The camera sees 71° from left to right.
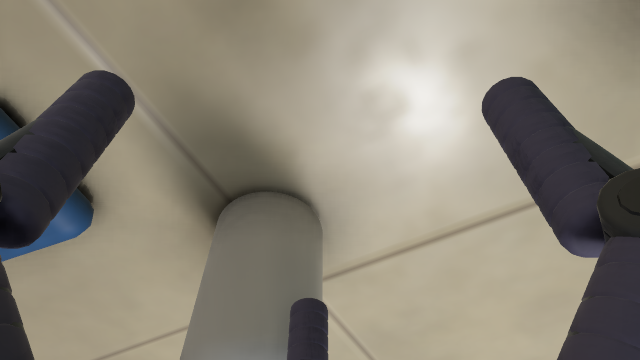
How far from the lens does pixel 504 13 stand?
0.692ft

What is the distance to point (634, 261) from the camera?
6.2 centimetres

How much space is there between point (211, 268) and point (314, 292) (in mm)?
57

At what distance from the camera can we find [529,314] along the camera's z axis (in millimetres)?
356

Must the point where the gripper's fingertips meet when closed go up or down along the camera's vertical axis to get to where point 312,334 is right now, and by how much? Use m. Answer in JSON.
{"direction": "down", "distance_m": 0.050}

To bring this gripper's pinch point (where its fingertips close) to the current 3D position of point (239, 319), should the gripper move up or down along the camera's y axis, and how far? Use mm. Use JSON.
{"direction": "down", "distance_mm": 62}

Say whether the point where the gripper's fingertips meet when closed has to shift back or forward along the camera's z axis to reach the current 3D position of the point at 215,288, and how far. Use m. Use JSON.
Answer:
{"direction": "forward", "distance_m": 0.093}

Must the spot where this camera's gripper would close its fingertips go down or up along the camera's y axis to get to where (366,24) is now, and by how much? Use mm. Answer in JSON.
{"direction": "up", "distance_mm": 76}

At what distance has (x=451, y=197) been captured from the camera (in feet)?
0.923

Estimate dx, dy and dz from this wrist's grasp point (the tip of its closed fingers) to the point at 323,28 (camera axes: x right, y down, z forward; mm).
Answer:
(5, -75, 86)

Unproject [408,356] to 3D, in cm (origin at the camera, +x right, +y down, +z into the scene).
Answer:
(7.9, 15.7, 39.6)

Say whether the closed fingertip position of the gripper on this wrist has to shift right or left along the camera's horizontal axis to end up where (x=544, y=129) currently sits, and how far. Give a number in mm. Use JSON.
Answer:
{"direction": "right", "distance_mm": 48}

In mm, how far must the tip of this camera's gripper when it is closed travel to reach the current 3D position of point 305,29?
114

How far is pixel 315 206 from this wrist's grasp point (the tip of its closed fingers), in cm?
15.8

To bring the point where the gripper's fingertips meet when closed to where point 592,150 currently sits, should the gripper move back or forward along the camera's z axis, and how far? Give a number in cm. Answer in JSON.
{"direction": "back", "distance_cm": 4.9}

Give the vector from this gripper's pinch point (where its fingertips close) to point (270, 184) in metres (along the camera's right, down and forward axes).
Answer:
(-0.027, 0.001, 0.146)

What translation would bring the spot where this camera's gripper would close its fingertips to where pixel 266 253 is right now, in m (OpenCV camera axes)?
(-0.025, 0.037, 0.105)

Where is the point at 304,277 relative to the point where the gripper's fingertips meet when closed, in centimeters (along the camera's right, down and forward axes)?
(-0.5, 5.0, 10.6)

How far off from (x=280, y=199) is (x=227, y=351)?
10.1 cm

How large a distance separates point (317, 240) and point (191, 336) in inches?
3.63
